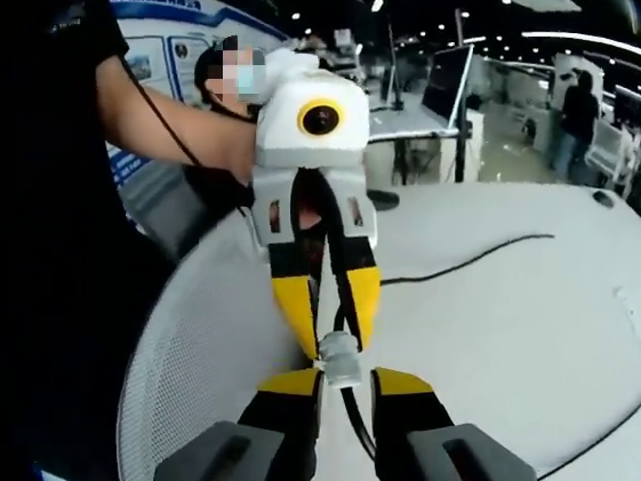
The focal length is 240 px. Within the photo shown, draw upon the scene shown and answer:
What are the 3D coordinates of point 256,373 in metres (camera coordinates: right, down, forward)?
(-0.083, 0.165, 0.265)

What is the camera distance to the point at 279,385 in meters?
0.083

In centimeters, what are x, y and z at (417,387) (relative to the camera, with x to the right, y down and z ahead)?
(3.7, 5.7, 7.6)

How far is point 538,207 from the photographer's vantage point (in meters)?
0.429

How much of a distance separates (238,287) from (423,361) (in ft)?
0.845

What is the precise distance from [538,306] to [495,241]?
0.545 ft

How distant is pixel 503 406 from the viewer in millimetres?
166

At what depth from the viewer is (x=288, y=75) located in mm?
124

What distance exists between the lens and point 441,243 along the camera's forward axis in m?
0.409

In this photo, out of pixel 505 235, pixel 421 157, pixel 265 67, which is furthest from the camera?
pixel 421 157

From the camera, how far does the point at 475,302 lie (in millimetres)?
295

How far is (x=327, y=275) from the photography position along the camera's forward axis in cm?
40.9

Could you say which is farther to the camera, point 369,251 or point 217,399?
point 217,399

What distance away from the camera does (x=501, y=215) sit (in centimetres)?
43.7

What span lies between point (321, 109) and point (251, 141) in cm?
11.2

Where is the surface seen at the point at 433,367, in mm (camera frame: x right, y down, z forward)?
(135, 153, 241)

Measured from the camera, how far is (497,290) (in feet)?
0.975

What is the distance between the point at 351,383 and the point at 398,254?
1.118 ft

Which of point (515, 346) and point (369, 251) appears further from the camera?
point (515, 346)

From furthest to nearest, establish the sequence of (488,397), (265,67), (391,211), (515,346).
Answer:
1. (391,211)
2. (515,346)
3. (488,397)
4. (265,67)

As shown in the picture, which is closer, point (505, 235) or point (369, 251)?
point (369, 251)

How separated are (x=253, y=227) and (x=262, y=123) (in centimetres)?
6.7

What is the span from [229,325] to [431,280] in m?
0.303
